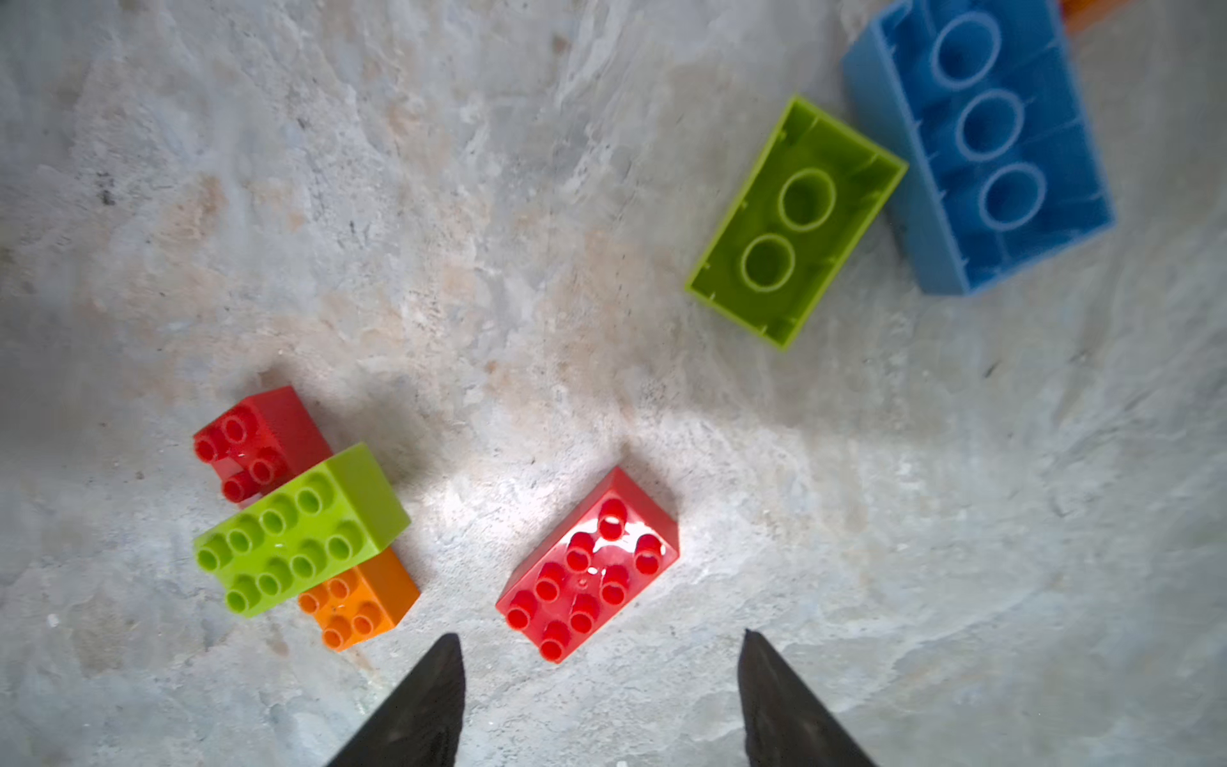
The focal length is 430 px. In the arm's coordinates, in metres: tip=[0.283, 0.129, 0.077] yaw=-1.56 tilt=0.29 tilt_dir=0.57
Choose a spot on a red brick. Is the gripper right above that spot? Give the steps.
Red brick: pixel (588, 564)
Spot straight below the gripper: (619, 542)
Offset right in the picture ~ -0.010 m
Offset up in the picture ~ -0.007 m
Picture right, in the arm's axes = (cos(yaw), sin(yaw)) = (cos(-1.56), sin(-1.56)) = (0.011, -1.000)
Picture up, in the arm's axes = (-sin(yaw), cos(yaw)) = (1.000, 0.011)
Move = offset right * picture right + offset up * picture up = -0.010 * (0.011, -1.000) + (-0.007) * (1.000, 0.011) = (-0.007, 0.010) m
Goal = tip + move = (0.283, 0.129) + (-0.007, 0.010) = (0.276, 0.139) m
Distance to move = sqrt((-0.007)**2 + 0.010**2) = 0.012 m
Lined up (within 0.02 m)? 0.012 < 0.02, so yes
